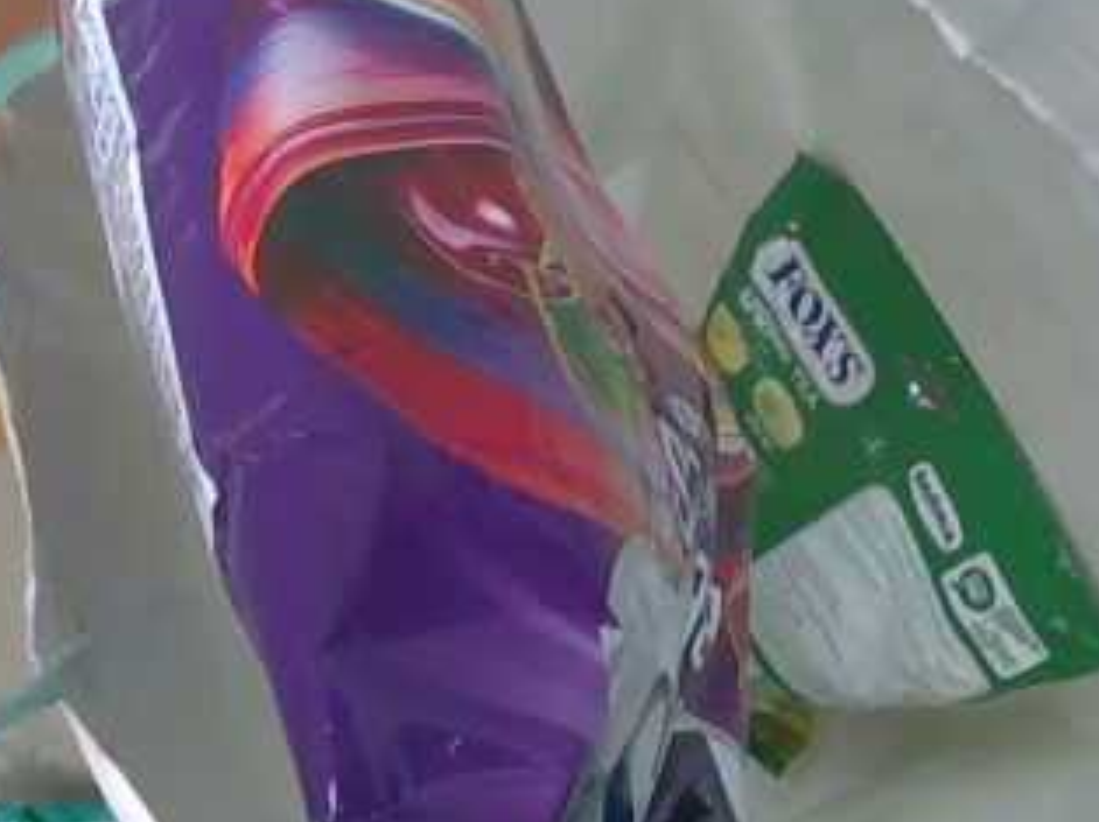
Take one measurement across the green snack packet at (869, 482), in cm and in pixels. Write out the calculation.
Physical size ≈ 13.1 cm
Endpoints: (777, 184), (938, 702)
Size in pixels = √((938 − 777)² + (702 − 184)²) = 542 px
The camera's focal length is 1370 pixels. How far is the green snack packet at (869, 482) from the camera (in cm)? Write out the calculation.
Distance from the camera = focal length × physical size ÷ size in pixels = 1370 × 13.1 ÷ 542 = 33.1 cm
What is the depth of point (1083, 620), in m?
0.301
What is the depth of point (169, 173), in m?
0.091
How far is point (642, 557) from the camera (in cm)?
9.2
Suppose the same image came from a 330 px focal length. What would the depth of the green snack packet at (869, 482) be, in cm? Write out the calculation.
Distance from the camera = focal length × physical size ÷ size in pixels = 330 × 13.1 ÷ 542 = 8.0 cm
